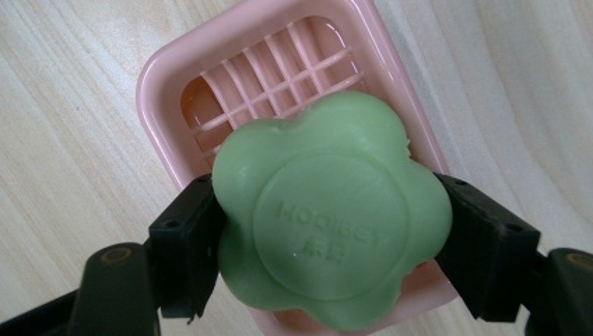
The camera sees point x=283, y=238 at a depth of 7 cm.
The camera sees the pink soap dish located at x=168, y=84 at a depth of 10 cm.
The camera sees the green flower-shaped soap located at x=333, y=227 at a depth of 7 cm.
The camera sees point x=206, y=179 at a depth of 11 cm.
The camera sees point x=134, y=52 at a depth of 13 cm.
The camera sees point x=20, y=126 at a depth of 14 cm.
